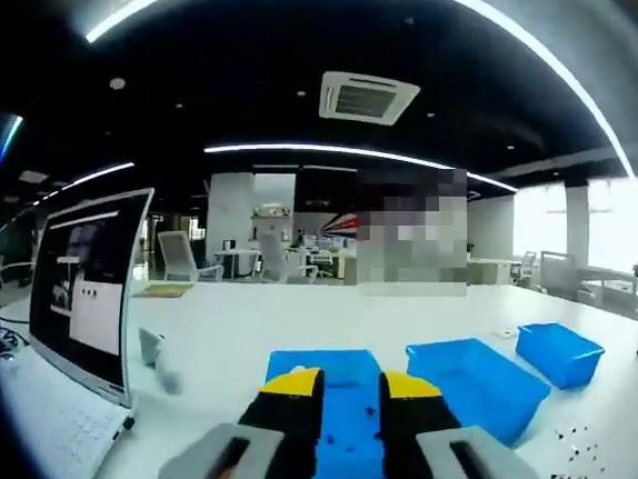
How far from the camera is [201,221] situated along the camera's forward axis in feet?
14.082

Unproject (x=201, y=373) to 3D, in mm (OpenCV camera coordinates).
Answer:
(-174, 183, 262)

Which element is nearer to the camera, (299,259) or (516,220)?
(299,259)

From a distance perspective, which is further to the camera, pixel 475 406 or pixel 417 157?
pixel 417 157

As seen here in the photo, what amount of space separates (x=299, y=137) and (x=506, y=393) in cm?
378.8

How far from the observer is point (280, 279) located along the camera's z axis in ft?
7.125

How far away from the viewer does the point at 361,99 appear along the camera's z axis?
85.78 inches

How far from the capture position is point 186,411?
178mm

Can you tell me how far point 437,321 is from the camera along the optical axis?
505mm

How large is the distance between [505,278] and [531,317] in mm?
3841

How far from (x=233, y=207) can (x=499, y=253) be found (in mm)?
5878

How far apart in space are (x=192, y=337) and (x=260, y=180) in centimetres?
395.6

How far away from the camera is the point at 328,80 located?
1.887m

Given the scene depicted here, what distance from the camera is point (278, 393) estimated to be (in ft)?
0.245

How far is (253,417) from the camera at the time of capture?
0.193ft

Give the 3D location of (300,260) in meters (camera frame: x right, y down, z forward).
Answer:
(-0.240, 0.274, 3.046)

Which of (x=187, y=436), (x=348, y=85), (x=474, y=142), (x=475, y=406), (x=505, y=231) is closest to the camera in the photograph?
(x=187, y=436)

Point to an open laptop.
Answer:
(83, 289)
